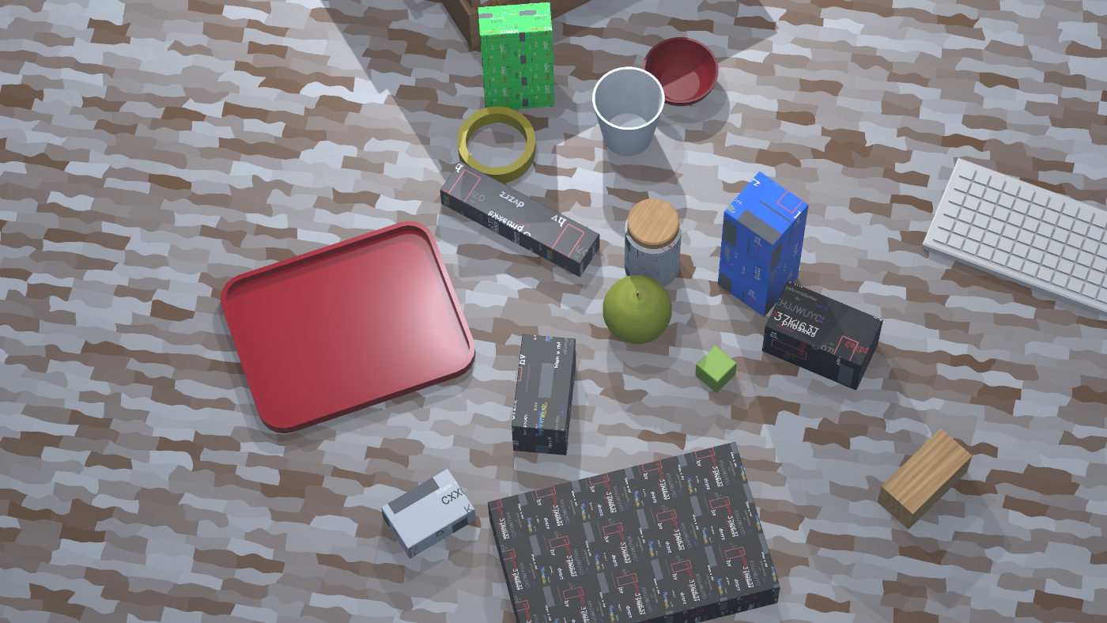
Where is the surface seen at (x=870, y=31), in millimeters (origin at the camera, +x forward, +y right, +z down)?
(3523, 402, -355)

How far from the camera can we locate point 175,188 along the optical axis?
3441mm

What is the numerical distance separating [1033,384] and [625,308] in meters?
0.497

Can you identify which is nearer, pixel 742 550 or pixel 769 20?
pixel 742 550

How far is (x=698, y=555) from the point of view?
10.389 feet

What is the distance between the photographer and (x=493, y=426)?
329.8cm

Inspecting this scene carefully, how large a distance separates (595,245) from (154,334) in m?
0.544

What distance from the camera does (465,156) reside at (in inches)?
134.90

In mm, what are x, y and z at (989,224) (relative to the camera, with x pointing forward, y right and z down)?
(3384, 531, -105)

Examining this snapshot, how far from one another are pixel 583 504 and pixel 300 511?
335 mm

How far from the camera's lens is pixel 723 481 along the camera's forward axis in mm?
3205

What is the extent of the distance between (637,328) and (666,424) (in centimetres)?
12.0

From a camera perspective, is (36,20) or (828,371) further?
(36,20)

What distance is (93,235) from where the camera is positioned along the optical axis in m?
3.415

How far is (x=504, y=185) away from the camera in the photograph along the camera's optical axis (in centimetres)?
339.3

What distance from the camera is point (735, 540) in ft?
10.412

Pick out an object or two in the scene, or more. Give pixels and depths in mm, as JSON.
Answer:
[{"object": "box", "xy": [761, 243], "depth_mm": 3195}]
